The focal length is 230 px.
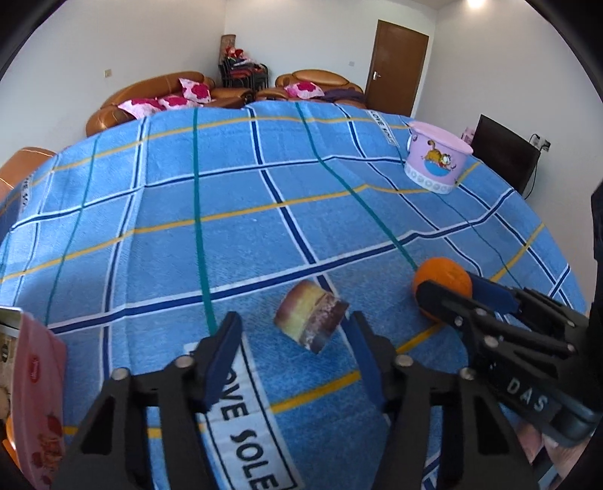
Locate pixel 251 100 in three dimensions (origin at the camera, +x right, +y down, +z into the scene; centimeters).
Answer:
(-61.2, -221.3, 265.8)

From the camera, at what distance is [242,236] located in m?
0.181

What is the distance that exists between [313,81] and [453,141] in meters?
3.518

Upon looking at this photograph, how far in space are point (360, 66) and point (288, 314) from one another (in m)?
4.249

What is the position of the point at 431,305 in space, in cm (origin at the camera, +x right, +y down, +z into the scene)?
(8.1, 2.8, 11.7)

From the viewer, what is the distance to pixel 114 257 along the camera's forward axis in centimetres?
14.9

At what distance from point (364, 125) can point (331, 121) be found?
2.28 inches

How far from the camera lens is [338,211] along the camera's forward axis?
211 millimetres

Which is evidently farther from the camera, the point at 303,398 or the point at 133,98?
the point at 133,98

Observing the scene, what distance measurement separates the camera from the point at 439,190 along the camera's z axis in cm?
27.7

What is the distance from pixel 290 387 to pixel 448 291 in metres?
0.102

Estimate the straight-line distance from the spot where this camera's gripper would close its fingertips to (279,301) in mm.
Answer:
19

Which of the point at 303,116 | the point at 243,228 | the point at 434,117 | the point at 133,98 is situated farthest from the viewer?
the point at 434,117

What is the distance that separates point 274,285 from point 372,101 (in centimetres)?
423.3

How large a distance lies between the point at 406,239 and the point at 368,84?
4.141 m

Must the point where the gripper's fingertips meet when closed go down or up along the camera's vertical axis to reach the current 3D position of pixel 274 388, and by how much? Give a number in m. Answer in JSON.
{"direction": "down", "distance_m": 0.035}

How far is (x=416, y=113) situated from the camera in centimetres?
307.9

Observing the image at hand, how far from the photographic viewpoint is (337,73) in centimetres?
286.5

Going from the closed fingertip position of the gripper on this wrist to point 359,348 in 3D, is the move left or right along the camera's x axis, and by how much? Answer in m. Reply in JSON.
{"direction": "right", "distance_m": 0.028}

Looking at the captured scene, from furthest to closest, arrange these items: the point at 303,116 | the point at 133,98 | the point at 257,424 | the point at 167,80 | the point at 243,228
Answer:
the point at 167,80, the point at 133,98, the point at 303,116, the point at 243,228, the point at 257,424

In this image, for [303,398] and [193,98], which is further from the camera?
[193,98]

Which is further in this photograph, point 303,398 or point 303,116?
point 303,116

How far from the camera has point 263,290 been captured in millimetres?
150

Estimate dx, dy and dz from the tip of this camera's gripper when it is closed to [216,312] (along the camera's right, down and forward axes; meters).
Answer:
(-0.048, -0.001, 0.003)

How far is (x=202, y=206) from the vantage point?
0.201m

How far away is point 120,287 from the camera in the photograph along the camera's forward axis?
13.2 cm

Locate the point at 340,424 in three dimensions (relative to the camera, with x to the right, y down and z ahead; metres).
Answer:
(0.024, 0.088, 0.097)
